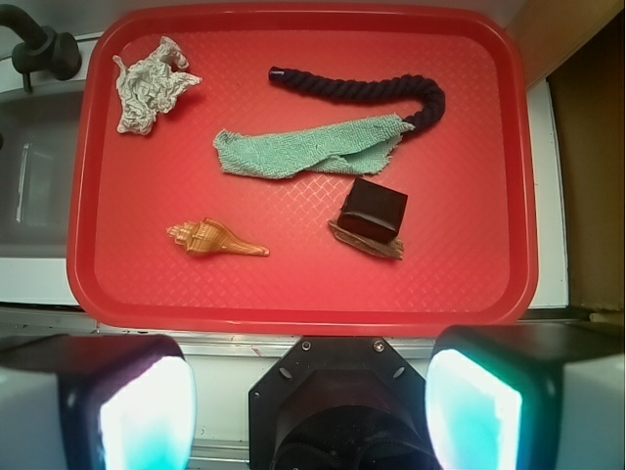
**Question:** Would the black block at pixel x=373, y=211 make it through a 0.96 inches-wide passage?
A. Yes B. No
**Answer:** B

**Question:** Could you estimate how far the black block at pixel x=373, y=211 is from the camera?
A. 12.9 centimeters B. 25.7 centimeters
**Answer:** B

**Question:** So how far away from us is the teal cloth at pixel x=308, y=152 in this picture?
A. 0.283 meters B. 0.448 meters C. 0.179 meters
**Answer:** A

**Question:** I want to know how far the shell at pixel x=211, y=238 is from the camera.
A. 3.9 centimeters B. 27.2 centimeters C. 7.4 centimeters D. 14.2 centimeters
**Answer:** B

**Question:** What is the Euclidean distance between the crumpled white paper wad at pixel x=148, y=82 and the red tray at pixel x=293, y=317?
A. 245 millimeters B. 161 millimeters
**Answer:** A

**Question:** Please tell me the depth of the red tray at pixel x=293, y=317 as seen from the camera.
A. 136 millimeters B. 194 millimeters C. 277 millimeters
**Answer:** C

